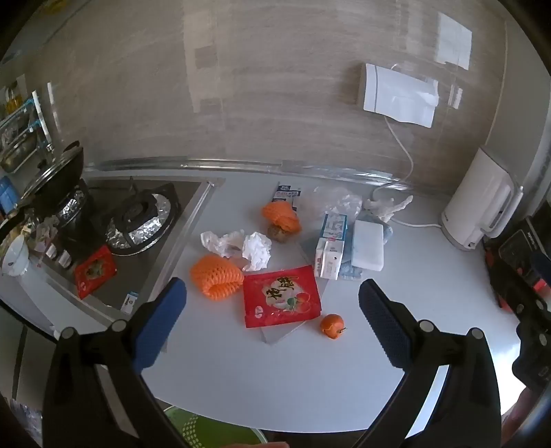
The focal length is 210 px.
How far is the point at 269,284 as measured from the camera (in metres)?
0.331

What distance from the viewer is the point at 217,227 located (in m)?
0.443

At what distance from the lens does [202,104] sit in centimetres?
47.0

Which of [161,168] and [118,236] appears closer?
[118,236]

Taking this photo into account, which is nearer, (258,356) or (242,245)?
(258,356)

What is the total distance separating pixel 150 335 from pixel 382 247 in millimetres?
388

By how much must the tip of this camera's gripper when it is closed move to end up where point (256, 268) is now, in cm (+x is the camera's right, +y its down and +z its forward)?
(-2.6, 3.9, 21.7)

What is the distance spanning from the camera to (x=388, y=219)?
44.6 cm

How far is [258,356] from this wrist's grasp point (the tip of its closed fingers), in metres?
0.209

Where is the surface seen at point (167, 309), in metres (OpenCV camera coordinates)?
(-0.046, 0.038, 0.081)

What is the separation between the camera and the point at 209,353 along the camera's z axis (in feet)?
0.873

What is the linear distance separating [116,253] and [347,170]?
61.8 centimetres

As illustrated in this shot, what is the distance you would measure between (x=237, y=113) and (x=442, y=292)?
635mm

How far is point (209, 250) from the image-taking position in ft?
1.207

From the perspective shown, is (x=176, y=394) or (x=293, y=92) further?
(x=293, y=92)

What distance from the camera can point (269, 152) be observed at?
554 millimetres

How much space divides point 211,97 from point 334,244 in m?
0.453

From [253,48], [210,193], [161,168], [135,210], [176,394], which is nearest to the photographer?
[176,394]

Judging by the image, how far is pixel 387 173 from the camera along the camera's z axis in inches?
20.94

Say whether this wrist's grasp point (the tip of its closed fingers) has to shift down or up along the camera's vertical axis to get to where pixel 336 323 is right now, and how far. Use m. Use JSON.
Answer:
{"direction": "down", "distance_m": 0.107}

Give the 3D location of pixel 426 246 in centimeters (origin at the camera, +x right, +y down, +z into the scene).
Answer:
(36.4, 5.1, 40.4)

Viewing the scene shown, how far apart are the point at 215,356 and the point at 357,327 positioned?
0.225 m

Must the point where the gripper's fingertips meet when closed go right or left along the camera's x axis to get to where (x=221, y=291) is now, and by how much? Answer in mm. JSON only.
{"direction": "left", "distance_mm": 79}

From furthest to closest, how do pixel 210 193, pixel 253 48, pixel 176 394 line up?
pixel 210 193 → pixel 253 48 → pixel 176 394

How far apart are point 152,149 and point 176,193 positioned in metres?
0.231

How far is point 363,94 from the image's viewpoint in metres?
0.365

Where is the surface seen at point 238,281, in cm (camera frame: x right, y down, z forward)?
(-5.5, 9.1, 33.1)
